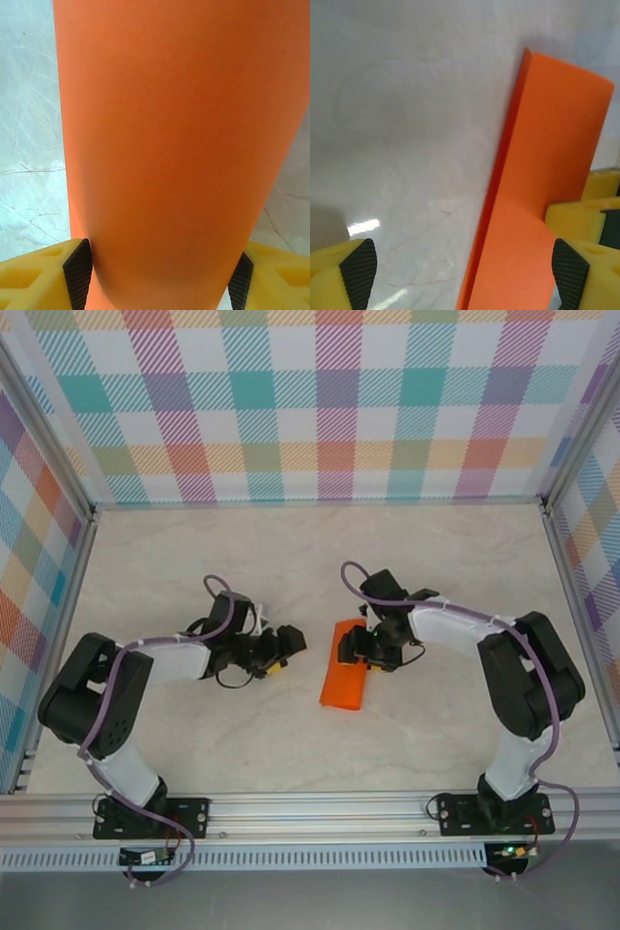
How far into the scene is the paper located at (195, 129), counting from the camera, in metres? 0.066
Any idea how far point (179, 191) is from the paper located at (195, 129), in metres? 0.018
Checking: how far is point (1, 178) from point (293, 14), in metres? 0.166
Estimate the extra distance from the camera to point (220, 243) compared with point (293, 14). In metres, please. 0.021
i need the depth for point (86, 287)
In metres, please. 0.090
Where along the depth axis is point (144, 213), counting from the camera, in metres? 0.077
